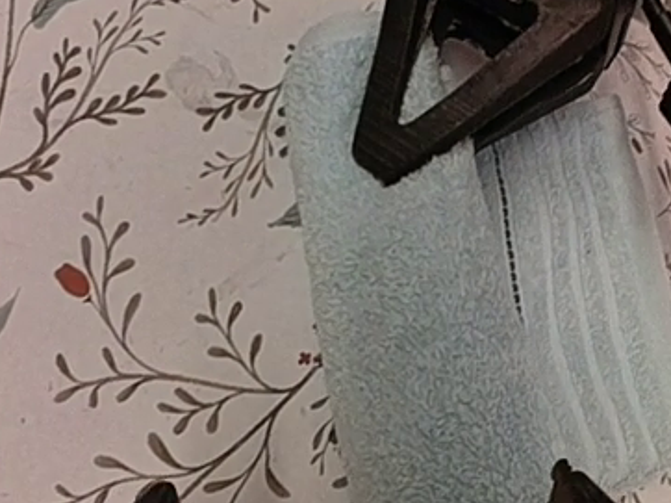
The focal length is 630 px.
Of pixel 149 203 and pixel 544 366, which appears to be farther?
pixel 544 366

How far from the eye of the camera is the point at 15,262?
0.157m

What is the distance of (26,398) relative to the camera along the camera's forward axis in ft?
0.494

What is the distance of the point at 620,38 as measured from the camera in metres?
0.181

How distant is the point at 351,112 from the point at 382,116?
0.012 metres

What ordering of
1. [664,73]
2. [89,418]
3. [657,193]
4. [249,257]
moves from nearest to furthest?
[89,418]
[249,257]
[657,193]
[664,73]

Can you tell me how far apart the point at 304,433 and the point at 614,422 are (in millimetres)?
110

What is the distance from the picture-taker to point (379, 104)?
16.8 centimetres

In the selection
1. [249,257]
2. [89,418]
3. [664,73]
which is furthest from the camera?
[664,73]

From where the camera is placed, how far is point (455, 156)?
165 mm

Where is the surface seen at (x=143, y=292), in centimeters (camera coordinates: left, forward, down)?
(5.3, 17.0, 1.2)

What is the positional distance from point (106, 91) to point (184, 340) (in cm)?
7.7

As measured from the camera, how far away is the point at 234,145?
0.191 m

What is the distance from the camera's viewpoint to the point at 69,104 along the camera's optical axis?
172mm

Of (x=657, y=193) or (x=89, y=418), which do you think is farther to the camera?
(x=657, y=193)

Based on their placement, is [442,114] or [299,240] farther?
[299,240]

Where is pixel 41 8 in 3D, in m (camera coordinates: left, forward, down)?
(0.094, 0.174, -0.074)

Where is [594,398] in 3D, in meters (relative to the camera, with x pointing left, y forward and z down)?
(-0.089, 0.205, 0.053)

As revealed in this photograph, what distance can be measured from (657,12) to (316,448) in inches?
6.43

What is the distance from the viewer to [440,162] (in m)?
0.165

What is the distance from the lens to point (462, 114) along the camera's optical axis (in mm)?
161

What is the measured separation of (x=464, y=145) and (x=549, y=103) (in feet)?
0.114

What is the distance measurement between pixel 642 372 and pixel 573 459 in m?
0.044
